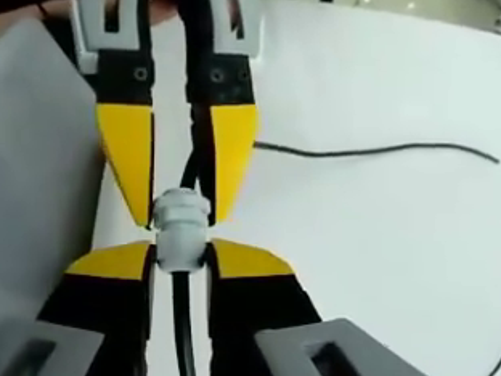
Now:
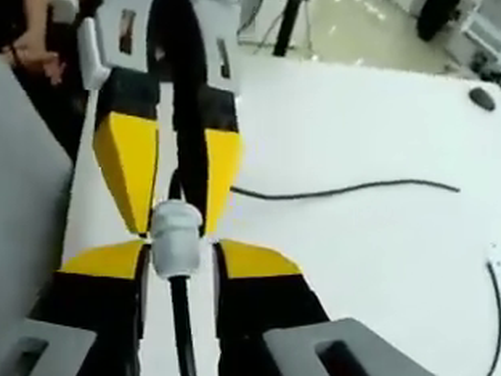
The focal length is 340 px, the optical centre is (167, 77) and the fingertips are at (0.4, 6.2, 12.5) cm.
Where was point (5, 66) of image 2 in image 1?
[37, 22]
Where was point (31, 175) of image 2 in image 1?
[69, 131]
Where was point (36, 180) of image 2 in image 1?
[74, 135]
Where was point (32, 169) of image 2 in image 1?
[71, 124]
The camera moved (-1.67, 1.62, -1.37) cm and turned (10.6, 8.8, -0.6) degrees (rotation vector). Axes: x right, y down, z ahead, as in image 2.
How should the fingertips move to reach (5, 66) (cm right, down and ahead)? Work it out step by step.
In image 1: (37, 22)
Lens distortion: too large to triangulate
Depth ≈ 31.8 cm
Right of the camera ≈ -16.4 cm
Down from the camera ≈ -1.1 cm
Offset = (right, down, depth) - fingertips = (-16.4, -1.1, 31.8) - (0.4, 6.2, 12.5) = (-16.8, -7.3, 19.3) cm
Is that point where the fingertips would close? no
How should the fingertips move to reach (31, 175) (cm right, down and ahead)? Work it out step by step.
In image 1: (69, 131)
Lens distortion: too large to triangulate
Depth ≈ 33.5 cm
Right of the camera ≈ -14.6 cm
Down from the camera ≈ 10.6 cm
Offset = (right, down, depth) - fingertips = (-14.6, 10.6, 33.5) - (0.4, 6.2, 12.5) = (-15.0, 4.4, 21.0) cm
Is that point where the fingertips would close? no
